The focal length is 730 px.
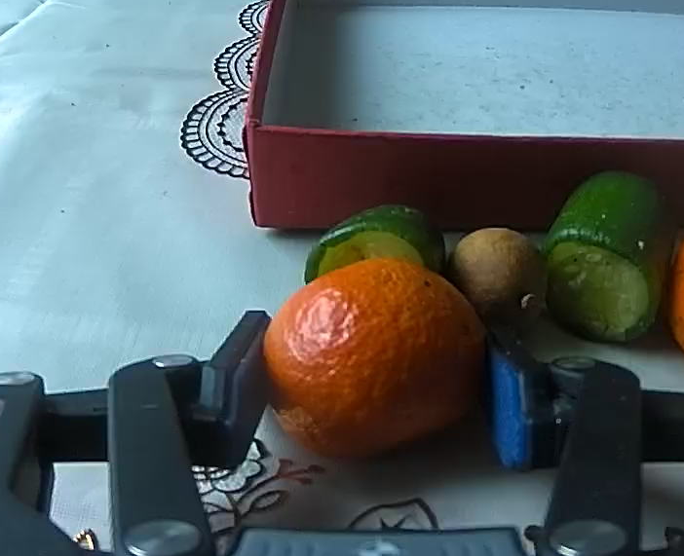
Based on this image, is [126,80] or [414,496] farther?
[126,80]

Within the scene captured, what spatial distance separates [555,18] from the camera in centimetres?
32.7

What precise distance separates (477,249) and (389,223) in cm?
2.2

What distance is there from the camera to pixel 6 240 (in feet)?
0.66

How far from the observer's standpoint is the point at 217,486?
141mm

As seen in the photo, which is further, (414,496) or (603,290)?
(603,290)

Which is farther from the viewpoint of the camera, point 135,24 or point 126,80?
point 135,24

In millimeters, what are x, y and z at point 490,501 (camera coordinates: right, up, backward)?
(29, -45, -138)

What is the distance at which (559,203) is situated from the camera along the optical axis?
0.637 feet

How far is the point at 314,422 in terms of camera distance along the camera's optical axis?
130mm

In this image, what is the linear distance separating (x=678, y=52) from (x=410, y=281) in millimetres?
247

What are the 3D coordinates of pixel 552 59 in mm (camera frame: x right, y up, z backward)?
(90, 92, -292)

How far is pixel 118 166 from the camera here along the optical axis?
0.23 meters

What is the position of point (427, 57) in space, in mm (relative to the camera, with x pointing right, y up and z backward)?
(35, 91, -291)

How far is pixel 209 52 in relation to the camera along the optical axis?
0.987ft

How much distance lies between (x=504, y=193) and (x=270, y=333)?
8.8cm

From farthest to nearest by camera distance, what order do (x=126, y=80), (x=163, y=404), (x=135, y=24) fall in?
(x=135, y=24) → (x=126, y=80) → (x=163, y=404)

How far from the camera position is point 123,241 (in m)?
0.20

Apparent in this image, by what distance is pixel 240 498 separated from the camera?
0.14 m

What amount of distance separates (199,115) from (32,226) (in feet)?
0.27

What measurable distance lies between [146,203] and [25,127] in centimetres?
7.5

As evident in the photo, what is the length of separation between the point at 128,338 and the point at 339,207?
0.222 ft

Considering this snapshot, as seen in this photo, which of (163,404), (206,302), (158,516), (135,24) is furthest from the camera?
(135,24)
